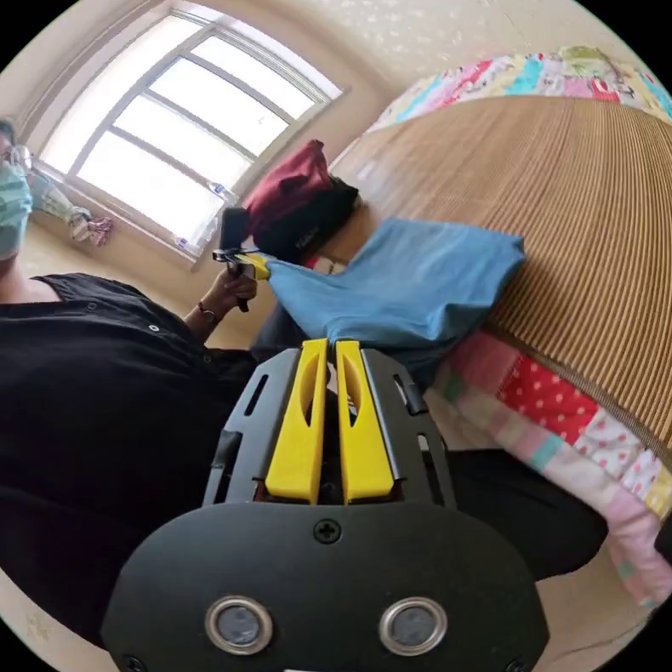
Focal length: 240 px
<question>Would the spot at pixel [281, 458] be more than 10cm from the camera in this shot? Return a boolean.</question>
<answer>False</answer>
<question>the depth at the spot at pixel [335, 139], in cm? Digits only.</question>
<answer>145.4</answer>
<question>Tell me the distance between the camera and the spot at pixel [368, 470]. I need it in cm. Digits only.</question>
<answer>6.2</answer>
<question>Say whether the spot at pixel [372, 455] sits closer to the lens than the spot at pixel [323, 138] does. Return a boolean.</question>
<answer>True</answer>
<question>What distance is the spot at pixel [512, 220] from the camera at, in cm? Digits only.</question>
<answer>29.8</answer>
<question>Give me the depth of the spot at pixel [182, 253]. I need it in cm. Digits only.</question>
<answer>144.3</answer>
<question>In three-dimensional space, how far apart are the spot at pixel [335, 139] and the spot at pixel [323, 138], in cm? Digits only.</question>
<answer>9.0</answer>
